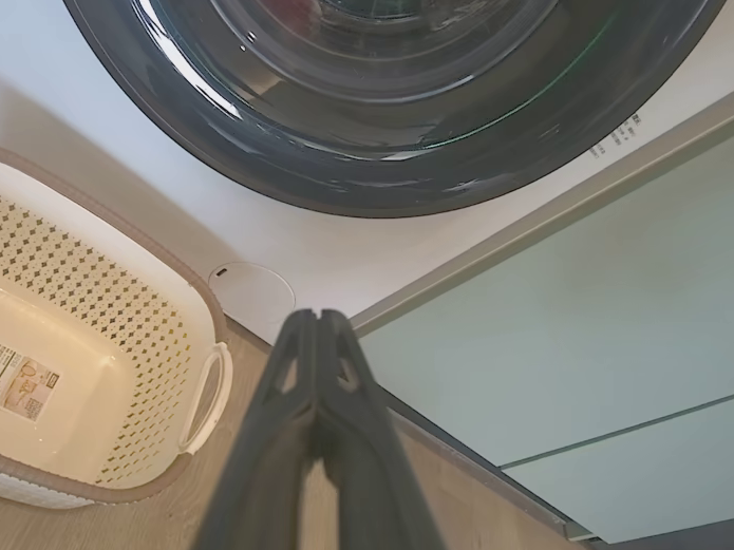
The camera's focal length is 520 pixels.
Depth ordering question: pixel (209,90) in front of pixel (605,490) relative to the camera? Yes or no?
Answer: yes
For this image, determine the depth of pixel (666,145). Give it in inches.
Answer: 17.8 in
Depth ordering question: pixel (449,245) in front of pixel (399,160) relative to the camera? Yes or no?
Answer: no
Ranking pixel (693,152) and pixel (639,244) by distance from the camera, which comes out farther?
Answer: pixel (639,244)
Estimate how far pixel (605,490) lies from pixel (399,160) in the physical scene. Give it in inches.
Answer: 31.4 in
